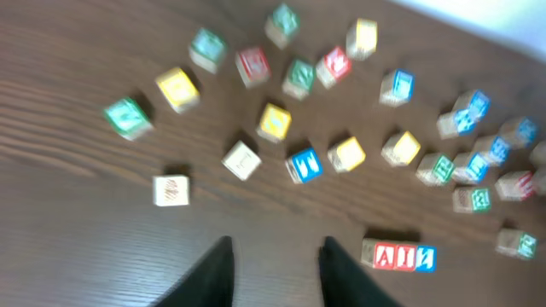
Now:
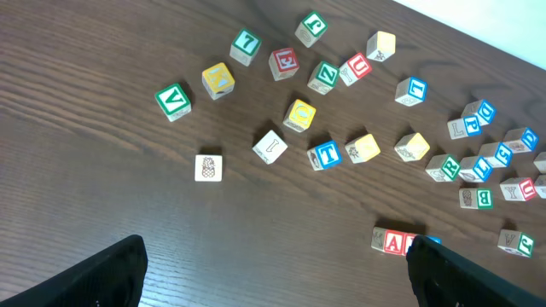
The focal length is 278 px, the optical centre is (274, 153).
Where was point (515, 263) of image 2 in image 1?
[517, 265]
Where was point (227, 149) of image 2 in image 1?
[195, 166]
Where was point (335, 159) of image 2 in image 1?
[315, 170]
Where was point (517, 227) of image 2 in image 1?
[517, 226]
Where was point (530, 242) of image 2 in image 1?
[532, 241]
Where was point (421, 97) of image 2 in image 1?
[408, 91]
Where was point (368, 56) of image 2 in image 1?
[347, 51]
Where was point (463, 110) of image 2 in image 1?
[455, 102]
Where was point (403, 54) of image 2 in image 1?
[386, 44]
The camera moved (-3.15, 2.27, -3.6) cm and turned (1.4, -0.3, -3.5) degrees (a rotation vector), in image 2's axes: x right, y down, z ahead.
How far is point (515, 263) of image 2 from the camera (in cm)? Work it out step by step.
Same point in image 1: (517, 265)
Lens distortion: small
Corrected for the turn = (517, 265) rotated by (-1.4, 0.3, 3.5) degrees = (515, 288)
Shift in y = 288 - 263 = 25 px
Pixels from centre = 288 - 153 = 135 px
Depth = (focal length × move down - pixels from centre × move ahead) / shift = (278 × 2.27 - 135 × (-3.6)) / 25 = (631.06 - (-486)) / 25 = 1117.06 / 25 = 44.7 cm
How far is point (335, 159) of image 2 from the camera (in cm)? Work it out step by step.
Same point in image 1: (315, 170)
Lens distortion: small
Corrected for the turn = (315, 170) rotated by (-1.4, 0.3, 3.5) degrees = (315, 179)
Shift in x = 315 - 335 = -20 px
Pixels from centre = 315 - 274 = 41 px
Depth = (focal length × move right - pixels from centre × move ahead) / shift = (278 × (-3.15) - 41 × (-3.6)) / (-20) = (-875.7 - (-147.6)) / (-20) = -728.1 / (-20) = 36.4 cm
